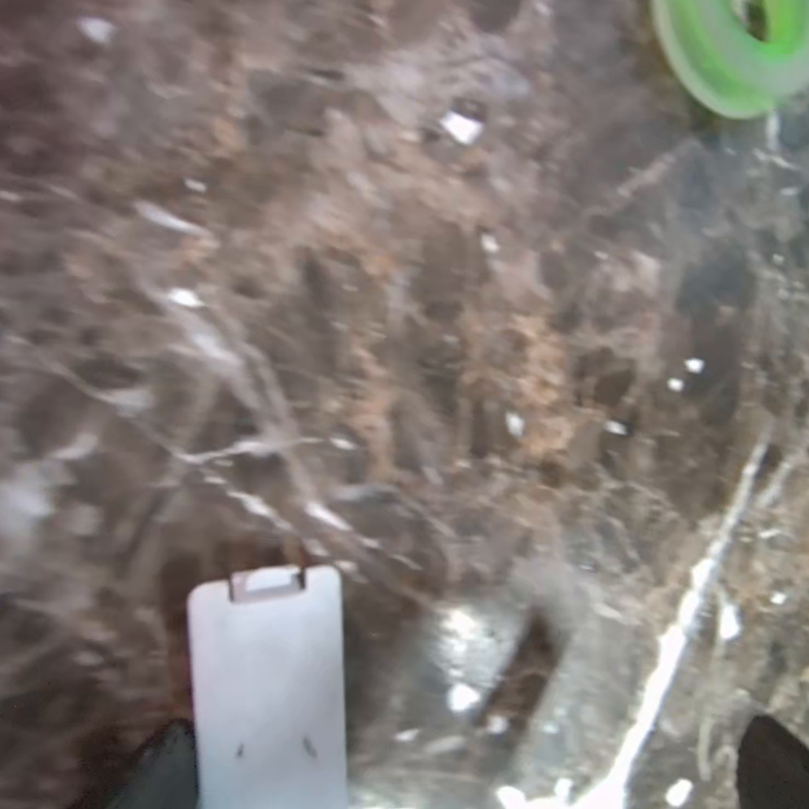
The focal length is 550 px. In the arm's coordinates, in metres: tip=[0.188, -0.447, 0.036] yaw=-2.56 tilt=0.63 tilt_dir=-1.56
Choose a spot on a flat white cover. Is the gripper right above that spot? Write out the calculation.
Flat white cover: at (270, 749)
Spot straight below the gripper: (420, 701)
Gap right in the picture ~ -0.029 m
Gap up in the picture ~ -0.002 m
Picture right, in the arm's axes = (cos(yaw), sin(yaw)) = (cos(-2.56), sin(-2.56)) = (-0.836, -0.549)
Picture up, in the arm's axes = (-sin(yaw), cos(yaw)) = (0.549, -0.836)
Move = gap right * picture right + gap up * picture up = -0.029 * (-0.836, -0.549) + (-0.002) * (0.549, -0.836) = (0.023, 0.018) m
Goal = tip + move = (0.188, -0.447) + (0.023, 0.018) = (0.211, -0.429) m
Length of the move = sqrt(0.023**2 + 0.018**2) = 0.029 m
Lined up (within 0.02 m)? 0.029 >= 0.02, so no
